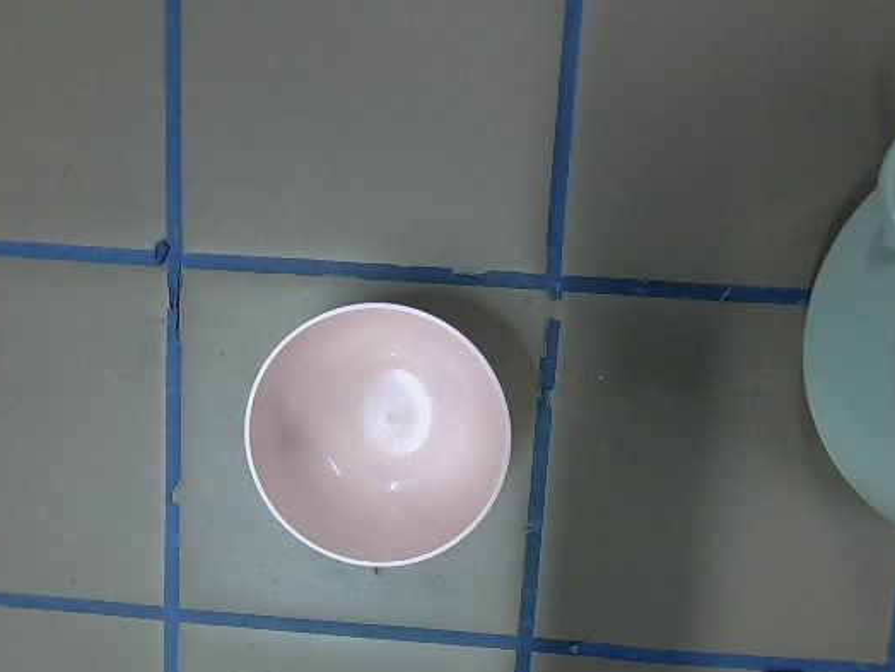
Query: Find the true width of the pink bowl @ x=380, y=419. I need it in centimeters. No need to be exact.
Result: 15cm
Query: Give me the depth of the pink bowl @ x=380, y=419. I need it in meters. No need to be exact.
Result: 0.50m
